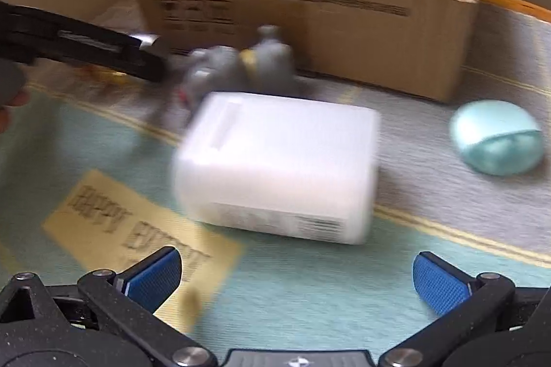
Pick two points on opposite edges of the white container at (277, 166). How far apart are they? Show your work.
Physical span ~ 5.8 cm
Opposite edges: (266, 233), (284, 96)
Apparent span = sqrt((284 - 266)**2 + (233 - 96)**2) = 138 px
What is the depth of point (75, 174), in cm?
20.1
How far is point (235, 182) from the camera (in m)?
0.127
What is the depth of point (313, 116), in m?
0.142
